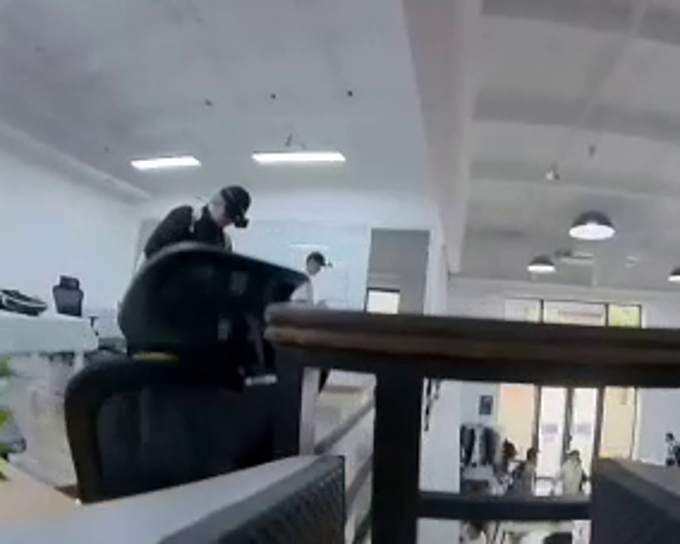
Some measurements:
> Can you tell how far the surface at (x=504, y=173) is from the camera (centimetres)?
~510.2cm.
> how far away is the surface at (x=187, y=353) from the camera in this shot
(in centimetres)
~53.3cm.
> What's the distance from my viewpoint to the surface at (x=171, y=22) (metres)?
~3.489m.
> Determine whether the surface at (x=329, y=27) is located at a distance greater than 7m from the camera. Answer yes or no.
No.
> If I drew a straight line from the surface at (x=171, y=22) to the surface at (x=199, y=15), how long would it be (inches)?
~15.3in.
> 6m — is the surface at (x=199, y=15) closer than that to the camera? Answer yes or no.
Yes.
